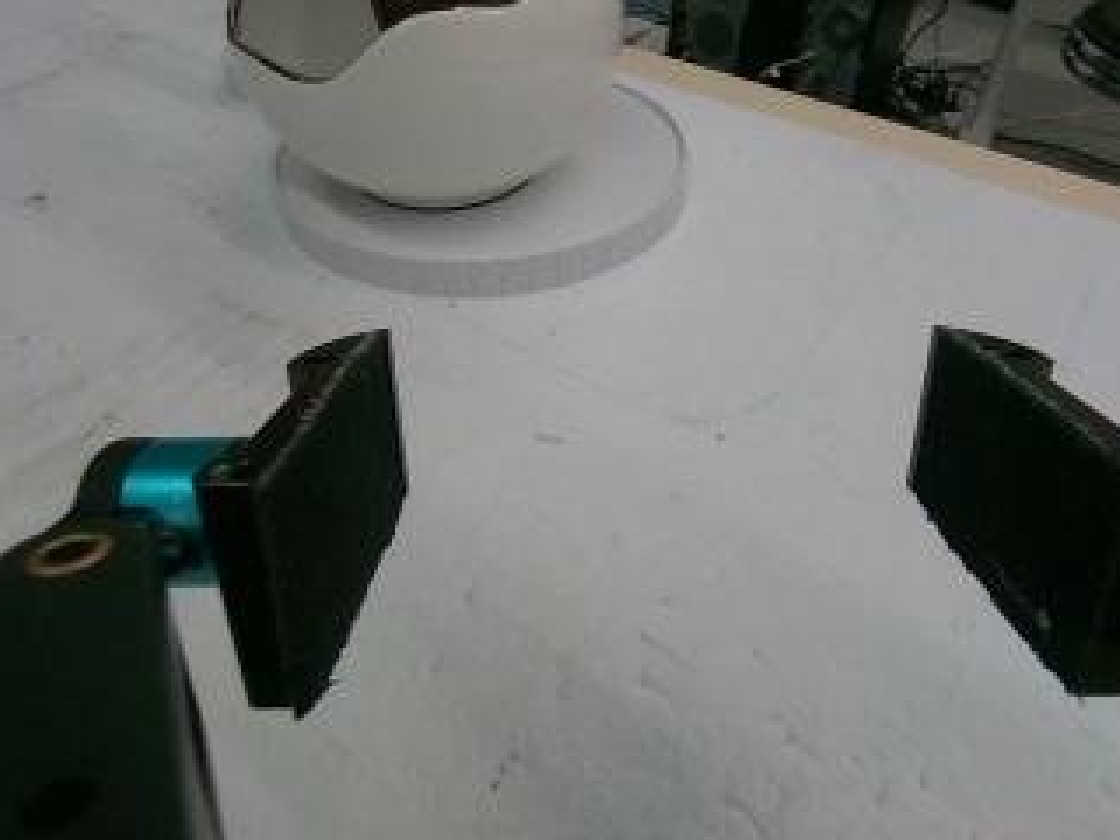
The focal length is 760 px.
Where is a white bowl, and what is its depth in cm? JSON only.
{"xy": [460, 106], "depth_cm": 22.6}
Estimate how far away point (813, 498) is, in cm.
20.5
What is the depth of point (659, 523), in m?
0.199
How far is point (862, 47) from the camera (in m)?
1.470
